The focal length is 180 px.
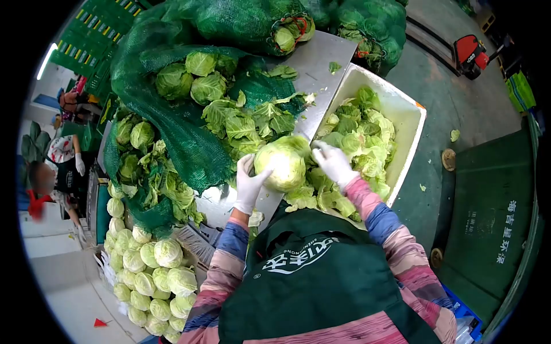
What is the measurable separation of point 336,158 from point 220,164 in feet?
1.10

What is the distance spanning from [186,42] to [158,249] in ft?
2.63

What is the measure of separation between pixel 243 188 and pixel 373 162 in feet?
1.75

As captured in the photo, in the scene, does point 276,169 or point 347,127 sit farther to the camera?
point 347,127

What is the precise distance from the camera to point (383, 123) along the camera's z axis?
0.76m

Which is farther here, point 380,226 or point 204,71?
point 204,71

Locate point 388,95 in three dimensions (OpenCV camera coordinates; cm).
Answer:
(51.7, -38.7, 68.4)

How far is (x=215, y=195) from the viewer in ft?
1.98

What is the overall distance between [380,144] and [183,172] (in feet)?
2.56

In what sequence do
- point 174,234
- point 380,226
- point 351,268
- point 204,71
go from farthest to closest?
point 174,234 → point 204,71 → point 380,226 → point 351,268

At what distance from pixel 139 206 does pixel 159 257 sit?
0.32 m

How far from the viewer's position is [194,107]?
63.2 centimetres

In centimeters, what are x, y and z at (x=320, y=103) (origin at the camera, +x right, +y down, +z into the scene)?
(13.2, -24.8, 56.7)

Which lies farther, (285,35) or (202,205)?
(202,205)

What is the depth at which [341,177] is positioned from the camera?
1.338 feet

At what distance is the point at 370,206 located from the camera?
0.35 meters

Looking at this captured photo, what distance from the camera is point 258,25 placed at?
396mm

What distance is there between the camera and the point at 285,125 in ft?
1.76

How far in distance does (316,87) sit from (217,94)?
349 mm

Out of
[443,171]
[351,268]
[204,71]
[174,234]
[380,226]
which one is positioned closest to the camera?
[351,268]

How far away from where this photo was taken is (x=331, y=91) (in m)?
0.56

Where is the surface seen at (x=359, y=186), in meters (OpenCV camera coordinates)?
(0.176, 0.027, 0.380)

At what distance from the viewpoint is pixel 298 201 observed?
605 mm
